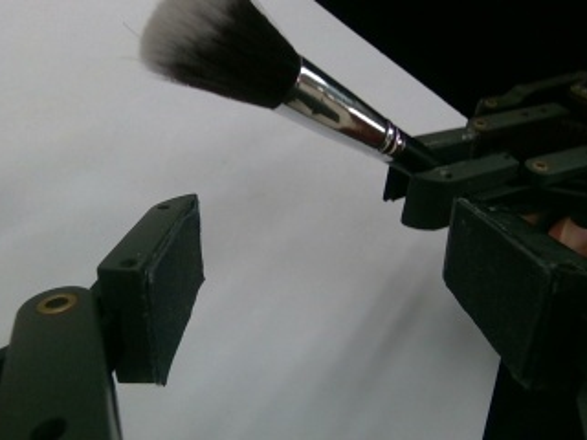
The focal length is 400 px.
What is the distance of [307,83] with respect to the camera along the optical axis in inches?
4.24

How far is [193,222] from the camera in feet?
0.321

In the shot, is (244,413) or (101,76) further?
(101,76)

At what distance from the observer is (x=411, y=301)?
28.0cm

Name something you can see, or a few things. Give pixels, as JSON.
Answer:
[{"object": "grey-tipped bristles", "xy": [217, 46]}]

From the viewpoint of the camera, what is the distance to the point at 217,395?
0.192 metres

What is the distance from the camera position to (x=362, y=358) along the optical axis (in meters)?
0.238

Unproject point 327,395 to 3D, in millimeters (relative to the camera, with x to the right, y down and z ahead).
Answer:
(18, 95, 216)

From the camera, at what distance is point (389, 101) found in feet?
1.418

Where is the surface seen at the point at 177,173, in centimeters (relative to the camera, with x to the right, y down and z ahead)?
(-7.6, -3.1, 25.9)

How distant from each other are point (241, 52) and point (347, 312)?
19.1cm

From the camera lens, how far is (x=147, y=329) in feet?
0.236

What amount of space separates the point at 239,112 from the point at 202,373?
20.5cm

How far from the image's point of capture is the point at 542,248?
0.076 meters

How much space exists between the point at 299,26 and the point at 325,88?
1.266 ft

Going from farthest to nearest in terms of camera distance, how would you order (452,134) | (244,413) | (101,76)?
1. (101,76)
2. (244,413)
3. (452,134)

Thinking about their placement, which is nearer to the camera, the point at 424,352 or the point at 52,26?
the point at 424,352

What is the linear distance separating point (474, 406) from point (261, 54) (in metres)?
0.250
